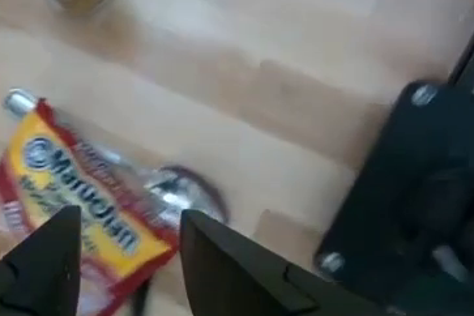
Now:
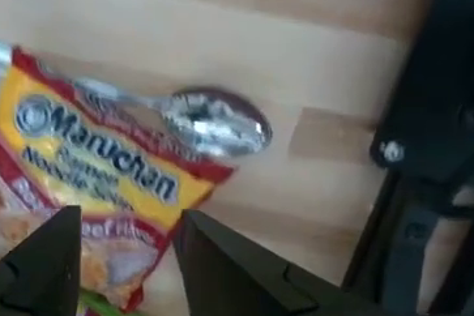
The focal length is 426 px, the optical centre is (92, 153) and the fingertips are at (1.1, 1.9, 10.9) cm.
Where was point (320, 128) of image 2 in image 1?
[275, 228]
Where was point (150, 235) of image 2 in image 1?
[106, 280]
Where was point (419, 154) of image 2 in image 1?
[353, 269]
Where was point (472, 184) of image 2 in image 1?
[395, 305]
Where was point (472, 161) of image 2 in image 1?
[396, 284]
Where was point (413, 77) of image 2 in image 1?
[352, 199]
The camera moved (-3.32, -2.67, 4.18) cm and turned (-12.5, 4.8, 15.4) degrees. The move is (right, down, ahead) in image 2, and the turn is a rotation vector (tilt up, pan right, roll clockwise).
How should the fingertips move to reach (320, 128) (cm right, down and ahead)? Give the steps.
Same point in image 1: (275, 228)
Lens distortion: small
Corrected for the turn = (275, 228) rotated by (12.5, -4.8, -15.4) degrees = (235, 90)
Shift in x = 235 − 320 = -85 px
Pixels from centre = 235 − 92 = 143 px
Depth = (focal length × move right − pixels from centre × move ahead) ÷ shift = (426 × (-3.32) − 143 × 4.18) ÷ (-85) = (-1414.32 − 597.74) ÷ (-85) = -2012.06 ÷ (-85) = 23.7 cm
Right of the camera = (x − centre x) × depth ÷ focal length = (320 − 92) × 23.7 ÷ 426 = 12.7 cm
Down from the camera = (y − centre y) × depth ÷ focal length = (128 − 153) × 23.7 ÷ 426 = -1.4 cm
Offset = (right, down, depth) − fingertips = (12.7, -1.4, 23.7) − (1.1, 1.9, 10.9) = (11.6, -3.3, 12.8) cm
Between the fingers? no
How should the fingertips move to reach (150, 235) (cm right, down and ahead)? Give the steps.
Same point in image 1: (106, 280)
Lens distortion: small
Corrected for the turn = (106, 280) rotated by (12.5, -4.8, -15.4) degrees = (90, 181)
Shift in x = 90 − 150 = -60 px
Pixels from centre = 90 − 92 = -2 px
Depth = (focal length × move right − pixels from centre × move ahead) ÷ shift = (426 × (-3.32) − (-2) × 4.18) ÷ (-60) = (-1414.32 − (-8.36)) ÷ (-60) = -1405.96 ÷ (-60) = 23.4 cm
Right of the camera = (x − centre x) × depth ÷ focal length = (150 − 92) × 23.4 ÷ 426 = 3.2 cm
Down from the camera = (y − centre y) × depth ÷ focal length = (235 − 153) × 23.4 ÷ 426 = 4.5 cm
Offset = (right, down, depth) − fingertips = (3.2, 4.5, 23.4) − (1.1, 1.9, 10.9) = (2.1, 2.6, 12.5) cm
Between the fingers? no
